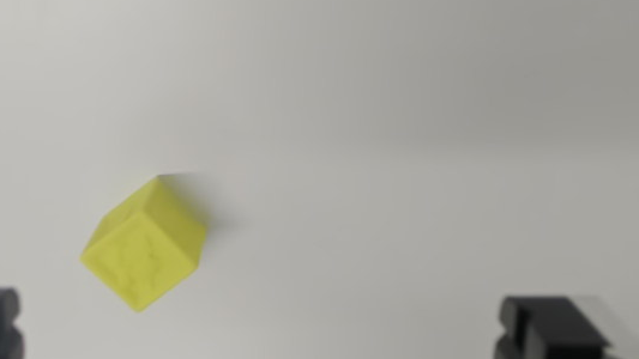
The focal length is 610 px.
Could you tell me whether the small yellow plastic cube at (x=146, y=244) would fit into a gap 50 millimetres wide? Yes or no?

No

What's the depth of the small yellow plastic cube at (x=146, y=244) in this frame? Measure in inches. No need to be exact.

It's about 15 inches away.

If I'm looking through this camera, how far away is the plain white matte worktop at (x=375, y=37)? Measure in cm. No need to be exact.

It's roughly 38 centimetres from the lens.

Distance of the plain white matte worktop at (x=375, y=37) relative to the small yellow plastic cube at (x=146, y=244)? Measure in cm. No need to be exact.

Around 20 centimetres.

